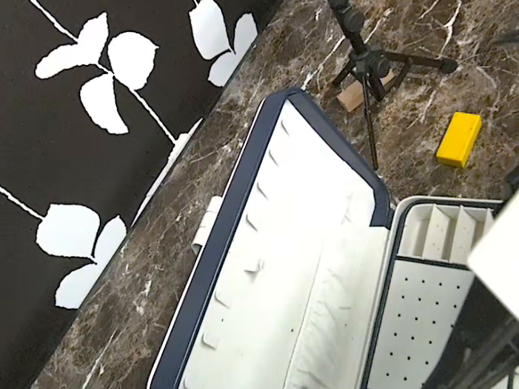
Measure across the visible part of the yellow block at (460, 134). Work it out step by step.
Physical size ≈ 6.2 cm
Edge pixels: (449, 164), (469, 114)
Size in the image = √((469 - 449)² + (164 - 114)²) = 54 px
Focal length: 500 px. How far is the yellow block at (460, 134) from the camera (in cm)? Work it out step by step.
Depth = focal length × physical size / size in the image = 500 × 6.2 / 54 = 57.4 cm
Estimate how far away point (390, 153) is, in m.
0.598
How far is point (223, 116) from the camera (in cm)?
78.0
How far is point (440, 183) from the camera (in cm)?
54.5
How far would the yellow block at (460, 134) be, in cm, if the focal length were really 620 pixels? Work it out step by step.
Depth = focal length × physical size / size in the image = 620 × 6.2 / 54 = 71.2 cm
